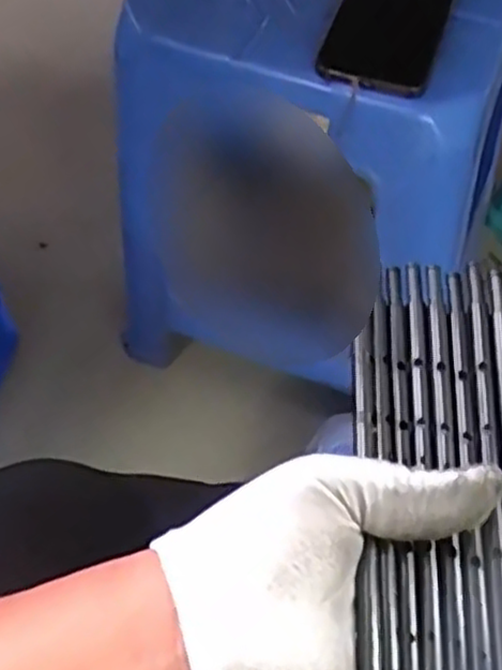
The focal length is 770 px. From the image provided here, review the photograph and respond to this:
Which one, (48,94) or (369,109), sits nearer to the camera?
(369,109)

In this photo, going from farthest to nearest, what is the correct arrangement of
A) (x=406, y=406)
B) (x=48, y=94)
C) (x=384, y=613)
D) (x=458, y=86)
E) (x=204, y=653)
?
1. (x=48, y=94)
2. (x=458, y=86)
3. (x=406, y=406)
4. (x=384, y=613)
5. (x=204, y=653)

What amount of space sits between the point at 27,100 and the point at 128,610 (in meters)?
1.038

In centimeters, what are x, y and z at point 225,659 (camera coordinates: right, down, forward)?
(-0.7, 9.4, 22.3)

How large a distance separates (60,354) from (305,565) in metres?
0.713

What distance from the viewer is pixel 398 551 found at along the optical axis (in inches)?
10.30

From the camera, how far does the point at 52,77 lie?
3.795ft

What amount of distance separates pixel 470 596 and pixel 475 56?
39.1 cm

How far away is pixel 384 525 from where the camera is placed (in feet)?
0.800

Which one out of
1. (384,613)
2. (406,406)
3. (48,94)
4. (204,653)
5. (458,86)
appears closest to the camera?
(204,653)

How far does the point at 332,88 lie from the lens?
51.1cm

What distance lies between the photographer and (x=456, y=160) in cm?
53.5

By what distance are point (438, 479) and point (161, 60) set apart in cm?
40.2

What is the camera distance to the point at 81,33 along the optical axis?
45.17 inches

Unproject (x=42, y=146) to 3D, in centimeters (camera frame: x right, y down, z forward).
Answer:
(-30.7, -27.8, 114.8)

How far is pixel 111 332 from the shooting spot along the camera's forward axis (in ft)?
2.971

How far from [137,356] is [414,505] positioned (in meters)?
0.672

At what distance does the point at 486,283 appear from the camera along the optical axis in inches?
11.75

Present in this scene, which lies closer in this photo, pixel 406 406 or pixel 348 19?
pixel 406 406

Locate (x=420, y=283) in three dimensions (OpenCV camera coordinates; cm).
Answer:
(6.8, -2.1, 30.6)

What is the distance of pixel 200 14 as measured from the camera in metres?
0.540

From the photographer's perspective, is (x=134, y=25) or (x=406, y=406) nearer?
(x=406, y=406)

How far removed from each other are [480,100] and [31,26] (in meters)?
0.834
